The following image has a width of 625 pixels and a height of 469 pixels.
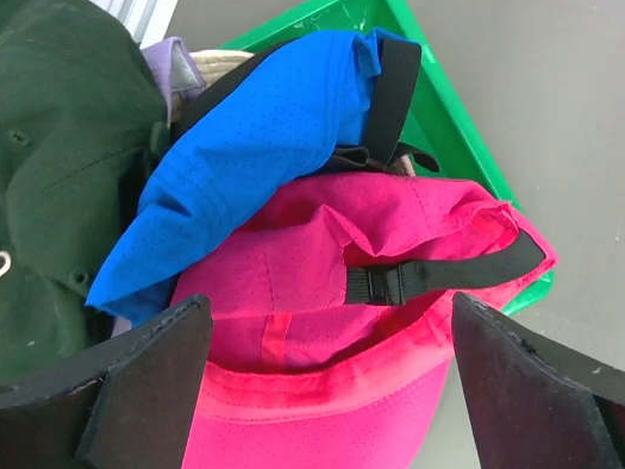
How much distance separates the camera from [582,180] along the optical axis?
353 millimetres

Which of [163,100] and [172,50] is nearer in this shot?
[163,100]

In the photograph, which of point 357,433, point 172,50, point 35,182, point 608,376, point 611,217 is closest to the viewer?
point 608,376

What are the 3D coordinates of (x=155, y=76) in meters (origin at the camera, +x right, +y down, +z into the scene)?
(-0.082, -0.083, 0.247)

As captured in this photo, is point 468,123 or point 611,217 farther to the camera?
point 611,217

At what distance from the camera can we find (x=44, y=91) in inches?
6.72

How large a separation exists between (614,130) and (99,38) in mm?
361

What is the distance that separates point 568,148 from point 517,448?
1.067 ft

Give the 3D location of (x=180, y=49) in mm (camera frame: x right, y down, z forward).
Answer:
(-77, -108, 276)

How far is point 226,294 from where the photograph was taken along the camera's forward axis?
0.18 metres

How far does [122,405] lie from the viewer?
8.7 centimetres

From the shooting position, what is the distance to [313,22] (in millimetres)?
319

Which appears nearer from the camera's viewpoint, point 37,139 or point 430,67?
point 37,139

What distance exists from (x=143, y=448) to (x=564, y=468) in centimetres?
8.0

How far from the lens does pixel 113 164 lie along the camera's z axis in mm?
171

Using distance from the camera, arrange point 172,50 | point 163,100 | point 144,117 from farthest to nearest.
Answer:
point 172,50, point 163,100, point 144,117

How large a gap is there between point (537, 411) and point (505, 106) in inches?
12.86

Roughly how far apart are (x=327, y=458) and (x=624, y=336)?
0.797 ft

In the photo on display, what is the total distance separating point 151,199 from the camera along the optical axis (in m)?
0.16

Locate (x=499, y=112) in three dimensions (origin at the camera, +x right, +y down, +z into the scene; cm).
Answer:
(14.6, -9.6, 36.1)

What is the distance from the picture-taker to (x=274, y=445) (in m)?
0.27

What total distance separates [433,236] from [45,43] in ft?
0.60

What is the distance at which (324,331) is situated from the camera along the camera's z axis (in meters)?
0.28
